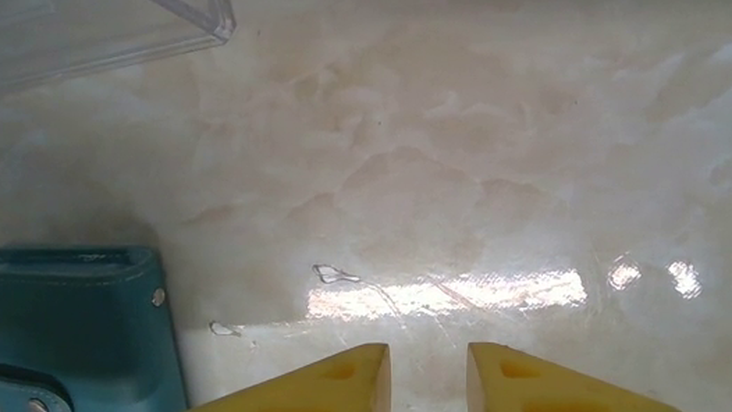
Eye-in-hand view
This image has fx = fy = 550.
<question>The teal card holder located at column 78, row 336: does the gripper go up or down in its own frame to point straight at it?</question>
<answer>down</answer>
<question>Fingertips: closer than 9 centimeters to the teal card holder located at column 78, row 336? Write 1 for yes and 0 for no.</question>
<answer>0</answer>
